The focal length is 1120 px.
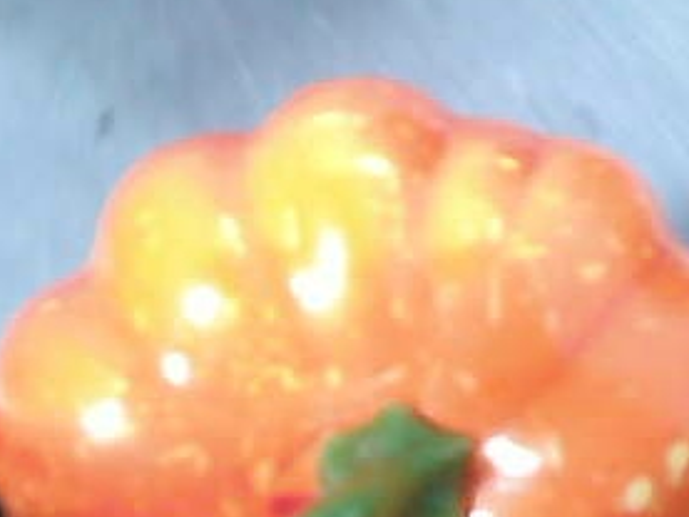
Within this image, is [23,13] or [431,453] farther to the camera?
[23,13]

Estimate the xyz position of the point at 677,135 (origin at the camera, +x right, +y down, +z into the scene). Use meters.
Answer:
(0.084, -0.031, 0.276)

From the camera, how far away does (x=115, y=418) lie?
3.84 inches

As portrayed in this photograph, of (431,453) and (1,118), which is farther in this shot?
(1,118)

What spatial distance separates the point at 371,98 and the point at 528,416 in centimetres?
3.3

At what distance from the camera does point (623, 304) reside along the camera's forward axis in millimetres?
99

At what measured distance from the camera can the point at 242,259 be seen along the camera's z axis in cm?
9.8

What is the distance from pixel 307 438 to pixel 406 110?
32 mm

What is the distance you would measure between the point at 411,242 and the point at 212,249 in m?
0.017

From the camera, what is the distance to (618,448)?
0.306 ft

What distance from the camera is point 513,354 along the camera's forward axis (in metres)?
0.094

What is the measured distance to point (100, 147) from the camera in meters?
0.283

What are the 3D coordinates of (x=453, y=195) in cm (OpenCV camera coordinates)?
(1.0, -0.6, 9.9)

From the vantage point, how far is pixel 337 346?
0.315ft

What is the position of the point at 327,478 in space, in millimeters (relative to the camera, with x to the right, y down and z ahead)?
(-1, 17, 93)

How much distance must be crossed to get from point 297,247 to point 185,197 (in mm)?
12

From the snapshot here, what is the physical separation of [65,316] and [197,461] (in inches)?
0.76

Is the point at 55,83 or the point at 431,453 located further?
the point at 55,83

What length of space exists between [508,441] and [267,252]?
26 mm

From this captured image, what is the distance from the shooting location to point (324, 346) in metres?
0.096

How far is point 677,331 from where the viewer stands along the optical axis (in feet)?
0.322
